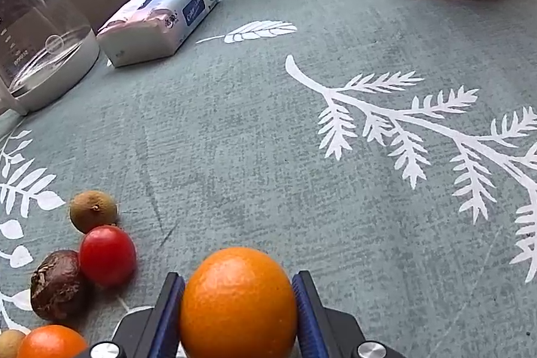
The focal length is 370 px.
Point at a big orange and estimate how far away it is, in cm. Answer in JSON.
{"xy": [240, 315], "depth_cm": 9.7}
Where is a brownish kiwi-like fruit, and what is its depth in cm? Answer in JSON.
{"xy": [93, 207], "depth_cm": 19.6}
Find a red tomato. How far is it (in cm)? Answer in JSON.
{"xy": [107, 251], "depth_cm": 16.9}
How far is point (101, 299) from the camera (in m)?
0.17
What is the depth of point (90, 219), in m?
0.20
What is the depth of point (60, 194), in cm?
25.5
